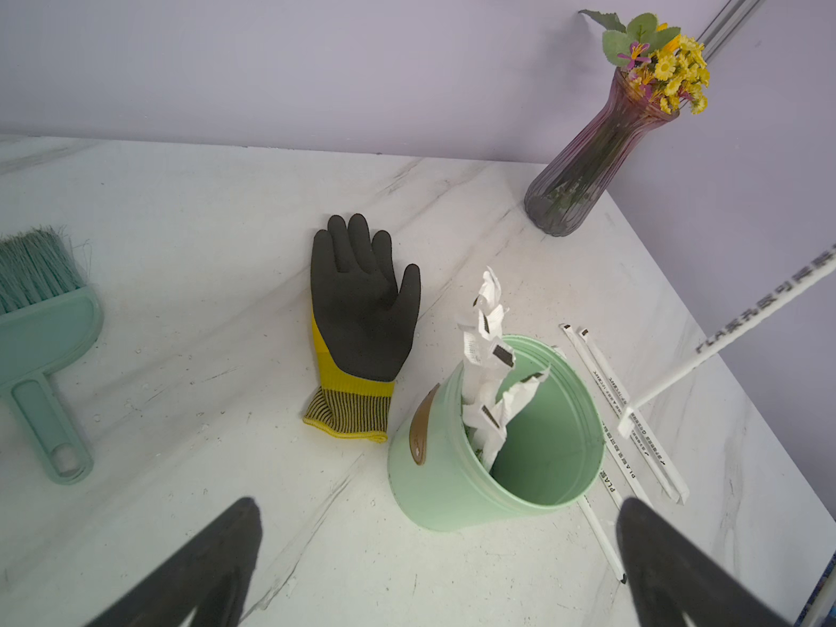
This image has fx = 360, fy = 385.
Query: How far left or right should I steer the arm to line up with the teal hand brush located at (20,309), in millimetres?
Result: 317 mm left
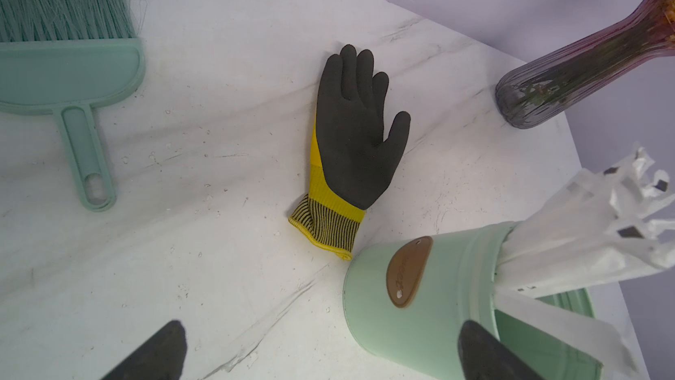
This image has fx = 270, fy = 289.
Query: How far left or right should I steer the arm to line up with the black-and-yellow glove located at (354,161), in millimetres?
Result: 32 mm right
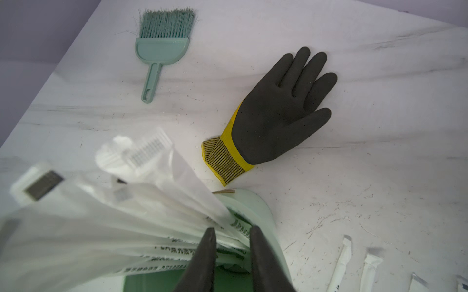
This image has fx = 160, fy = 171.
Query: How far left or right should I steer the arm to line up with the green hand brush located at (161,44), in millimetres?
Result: 144 mm left
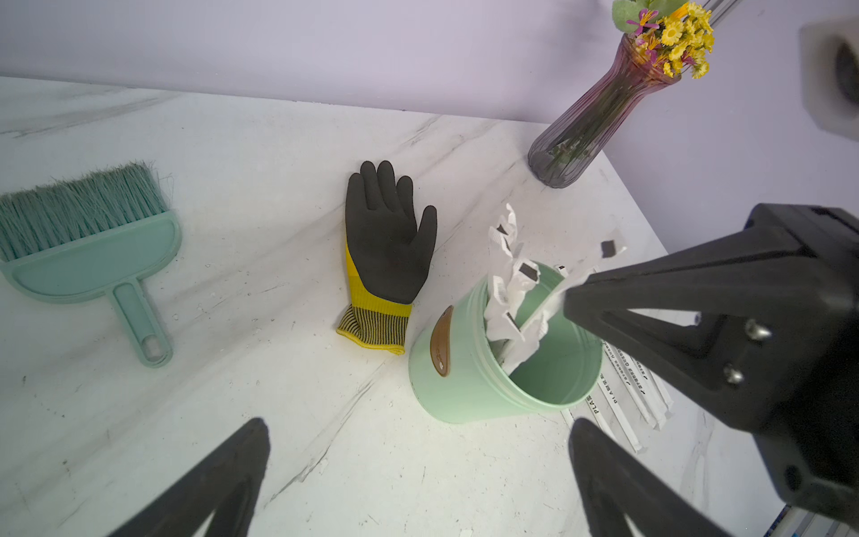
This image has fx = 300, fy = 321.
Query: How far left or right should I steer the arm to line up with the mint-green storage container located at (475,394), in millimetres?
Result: 39 mm right
